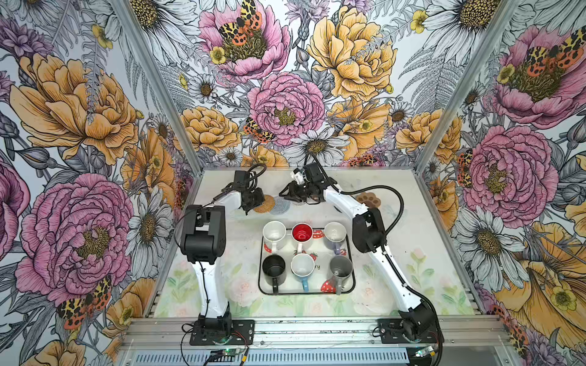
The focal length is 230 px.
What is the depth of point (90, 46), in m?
0.630
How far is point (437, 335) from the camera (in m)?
0.741
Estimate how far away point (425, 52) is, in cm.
86.3
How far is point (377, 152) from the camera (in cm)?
122.2
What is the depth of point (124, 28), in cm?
75.8
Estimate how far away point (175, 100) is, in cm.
99.4
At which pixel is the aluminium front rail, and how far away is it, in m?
(137, 333), 0.767 m
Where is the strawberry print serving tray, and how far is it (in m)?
(316, 269), 0.892 m
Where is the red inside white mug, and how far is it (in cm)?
(302, 233), 96.5 cm
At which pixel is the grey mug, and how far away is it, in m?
(340, 268), 0.860 m
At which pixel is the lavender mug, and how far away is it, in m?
(336, 231), 0.934 m
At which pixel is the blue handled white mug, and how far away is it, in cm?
(302, 265), 85.9 cm
